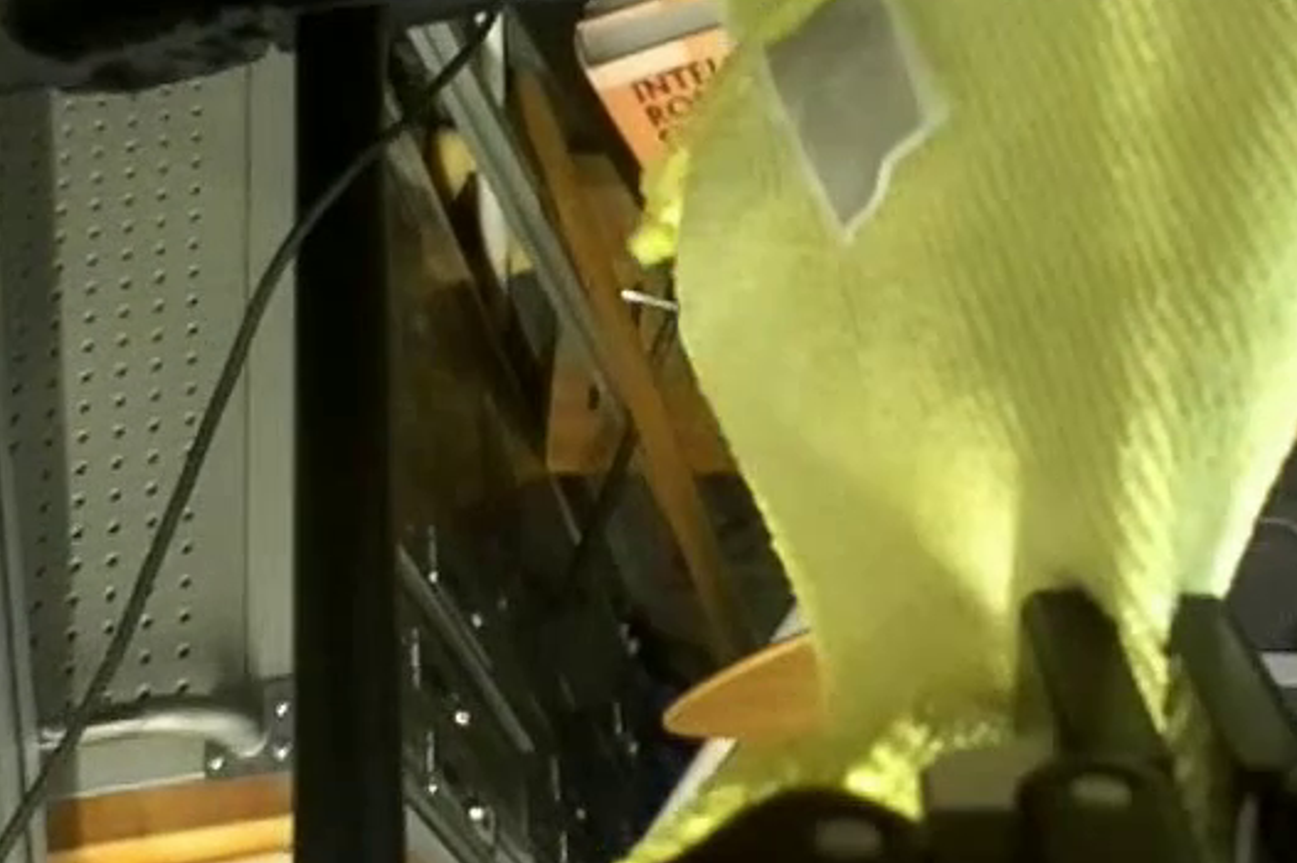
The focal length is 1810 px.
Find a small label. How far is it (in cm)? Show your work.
Location: (854, 97)
Edge pixels: (788, 125), (919, 72)
Apparent size = √((919 - 788)² + (125 - 72)²) = 141 px
Real size ≈ 1.5 cm
Distance = focal length · real size / apparent size = 1810 · 1.5 / 141 = 19.3 cm
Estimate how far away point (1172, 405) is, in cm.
16.2
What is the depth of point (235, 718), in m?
1.126
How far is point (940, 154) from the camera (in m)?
0.174
